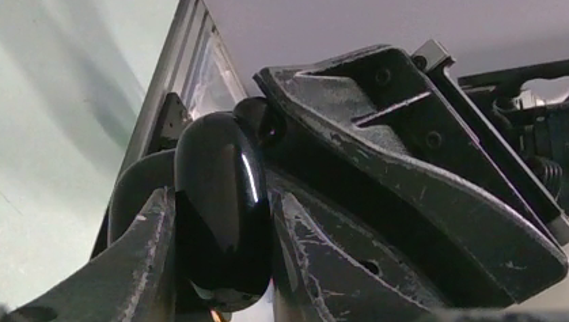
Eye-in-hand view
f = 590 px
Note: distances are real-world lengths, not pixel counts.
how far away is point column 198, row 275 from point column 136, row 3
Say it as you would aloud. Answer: six hundred seven millimetres
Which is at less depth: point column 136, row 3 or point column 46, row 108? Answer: point column 46, row 108
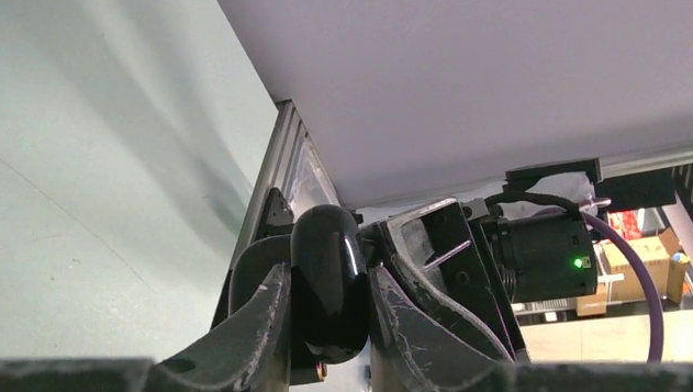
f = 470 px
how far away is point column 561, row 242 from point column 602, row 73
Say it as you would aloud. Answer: six hundred six millimetres
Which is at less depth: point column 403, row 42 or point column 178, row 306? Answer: point column 178, row 306
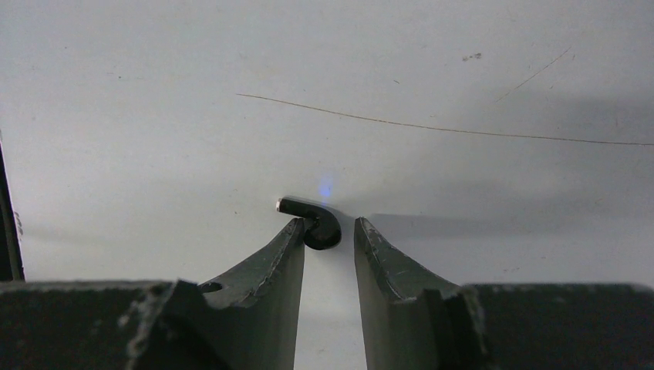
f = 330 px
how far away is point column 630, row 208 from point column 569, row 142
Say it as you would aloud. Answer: fifty-one millimetres
